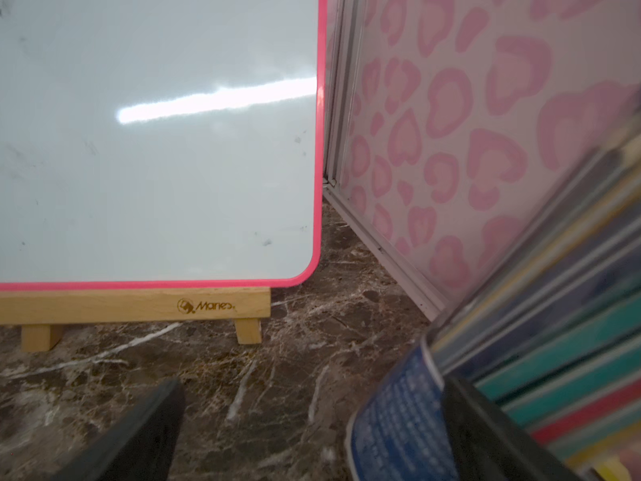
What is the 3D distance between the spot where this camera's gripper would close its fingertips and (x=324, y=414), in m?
0.109

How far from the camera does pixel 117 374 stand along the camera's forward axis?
7.41 inches

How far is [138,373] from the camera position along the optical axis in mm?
191

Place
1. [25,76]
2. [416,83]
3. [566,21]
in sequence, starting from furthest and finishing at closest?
1. [416,83]
2. [566,21]
3. [25,76]

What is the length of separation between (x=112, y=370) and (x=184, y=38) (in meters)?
0.219

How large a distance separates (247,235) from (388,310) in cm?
15.6

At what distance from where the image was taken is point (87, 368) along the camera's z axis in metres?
0.188

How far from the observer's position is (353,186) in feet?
1.775

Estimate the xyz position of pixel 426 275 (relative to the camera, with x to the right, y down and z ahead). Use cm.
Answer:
(15.1, 4.6, 39.4)

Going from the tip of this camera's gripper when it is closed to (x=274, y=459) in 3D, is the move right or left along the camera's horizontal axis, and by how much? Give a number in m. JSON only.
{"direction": "left", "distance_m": 0.024}

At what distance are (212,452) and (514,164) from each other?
338 mm

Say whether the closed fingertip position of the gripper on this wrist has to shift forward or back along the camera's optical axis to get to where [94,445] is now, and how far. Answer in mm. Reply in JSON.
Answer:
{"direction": "back", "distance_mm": 32}

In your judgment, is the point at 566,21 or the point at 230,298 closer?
the point at 230,298

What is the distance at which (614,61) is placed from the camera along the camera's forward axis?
0.671ft

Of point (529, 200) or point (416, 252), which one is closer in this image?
point (529, 200)

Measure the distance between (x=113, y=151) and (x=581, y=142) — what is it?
13.75 inches

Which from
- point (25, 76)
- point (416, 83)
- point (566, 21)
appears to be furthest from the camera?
point (416, 83)

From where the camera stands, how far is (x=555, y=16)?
0.231 meters

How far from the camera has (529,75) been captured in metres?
0.253

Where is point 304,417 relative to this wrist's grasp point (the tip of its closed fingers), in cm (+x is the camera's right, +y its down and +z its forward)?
(-0.8, 6.1, 8.7)

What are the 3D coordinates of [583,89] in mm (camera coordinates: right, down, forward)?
(207, -110, 221)

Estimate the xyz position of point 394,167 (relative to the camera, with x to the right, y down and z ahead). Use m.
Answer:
(0.115, -0.106, 0.429)

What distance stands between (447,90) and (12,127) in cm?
39.4

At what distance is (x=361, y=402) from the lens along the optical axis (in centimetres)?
19.5

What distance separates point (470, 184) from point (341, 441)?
28.1cm

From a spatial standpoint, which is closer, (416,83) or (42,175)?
(42,175)

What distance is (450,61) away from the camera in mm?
320
